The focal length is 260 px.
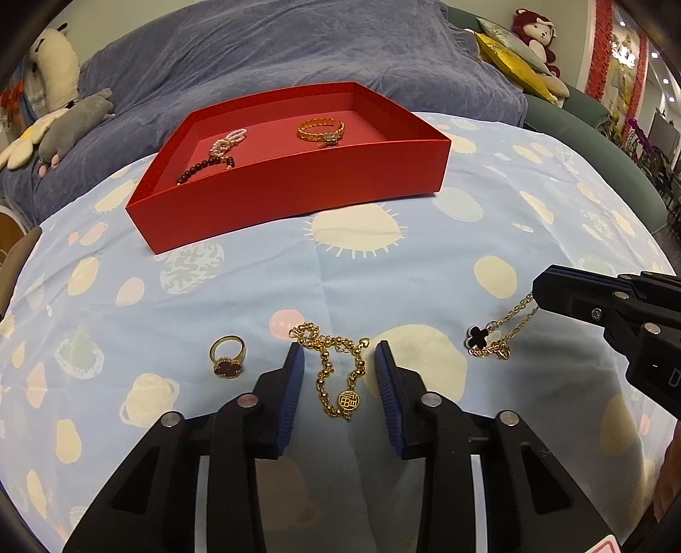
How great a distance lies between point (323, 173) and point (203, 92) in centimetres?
76.6

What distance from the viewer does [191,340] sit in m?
0.127

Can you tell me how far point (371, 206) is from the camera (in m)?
0.192

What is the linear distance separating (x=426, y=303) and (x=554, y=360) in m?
0.093

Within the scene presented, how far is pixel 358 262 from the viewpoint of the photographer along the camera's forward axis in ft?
0.522

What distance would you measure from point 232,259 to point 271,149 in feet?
0.530

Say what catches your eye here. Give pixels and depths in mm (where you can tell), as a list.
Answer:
- gold link bracelet (319, 129)
- dark bead bracelet (205, 163)
- pearl bracelet (227, 142)
- red tray (289, 199): 171 mm
- gold ring (227, 357)
- gold bead bracelet (324, 371)

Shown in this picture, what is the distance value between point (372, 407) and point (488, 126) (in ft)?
1.540

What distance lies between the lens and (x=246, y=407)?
0.073 meters

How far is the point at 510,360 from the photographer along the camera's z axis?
0.392 ft

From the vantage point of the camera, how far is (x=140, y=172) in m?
0.252

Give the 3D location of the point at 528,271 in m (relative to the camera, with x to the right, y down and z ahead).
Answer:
(0.136, -0.011, 0.158)

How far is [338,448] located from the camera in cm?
9.8

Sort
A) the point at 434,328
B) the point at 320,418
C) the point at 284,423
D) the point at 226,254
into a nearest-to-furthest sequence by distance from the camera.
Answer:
the point at 284,423 → the point at 320,418 → the point at 434,328 → the point at 226,254

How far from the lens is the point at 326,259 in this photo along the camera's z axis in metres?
0.160

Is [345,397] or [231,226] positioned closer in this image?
[345,397]

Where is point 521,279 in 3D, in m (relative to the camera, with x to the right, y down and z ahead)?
(0.125, -0.005, 0.153)

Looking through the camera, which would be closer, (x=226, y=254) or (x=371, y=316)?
(x=371, y=316)
